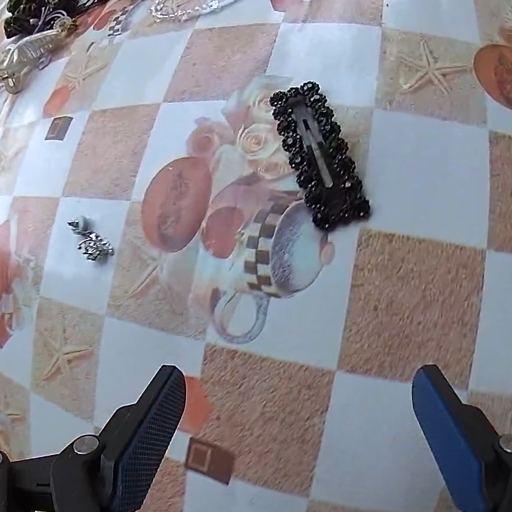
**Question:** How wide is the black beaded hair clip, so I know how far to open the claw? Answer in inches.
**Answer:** About 1.1 in across.

